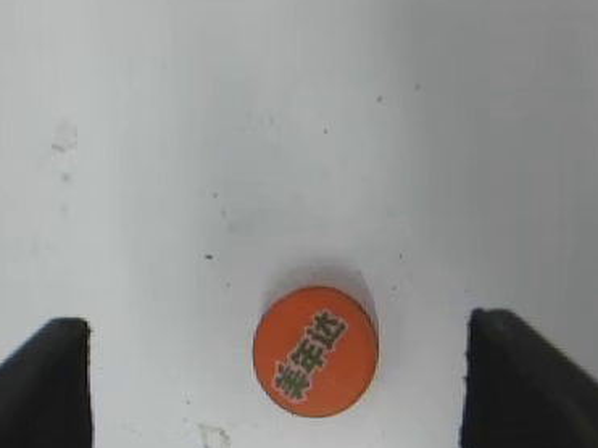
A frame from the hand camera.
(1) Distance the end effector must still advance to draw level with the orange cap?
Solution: To be level with the orange cap, the gripper must still advance 45 millimeters.
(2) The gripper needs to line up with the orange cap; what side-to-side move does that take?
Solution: In the left-right direction, the orange cap is displaced from the claw by 9 millimeters right.
